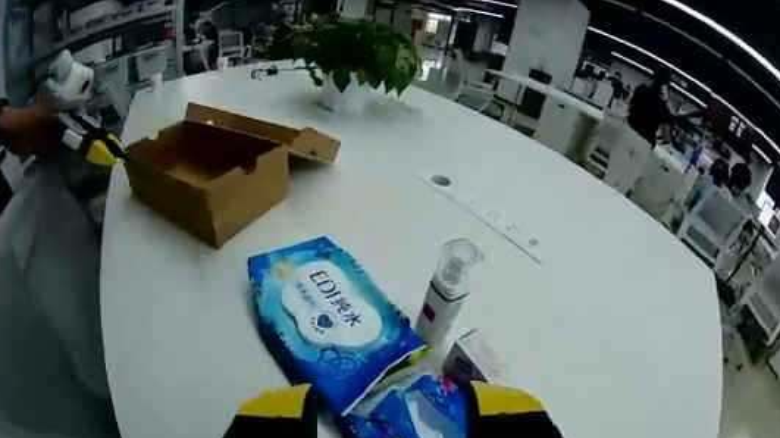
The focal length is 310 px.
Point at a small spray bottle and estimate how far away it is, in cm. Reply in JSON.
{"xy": [448, 290], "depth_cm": 24.6}
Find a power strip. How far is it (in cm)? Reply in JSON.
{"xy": [438, 182], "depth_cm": 56.8}
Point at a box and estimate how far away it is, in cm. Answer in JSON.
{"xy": [209, 190], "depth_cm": 31.0}
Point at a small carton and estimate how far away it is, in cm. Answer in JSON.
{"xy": [470, 360], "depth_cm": 23.1}
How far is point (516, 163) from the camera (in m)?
0.721
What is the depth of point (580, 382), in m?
0.284
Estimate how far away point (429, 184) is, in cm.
56.0
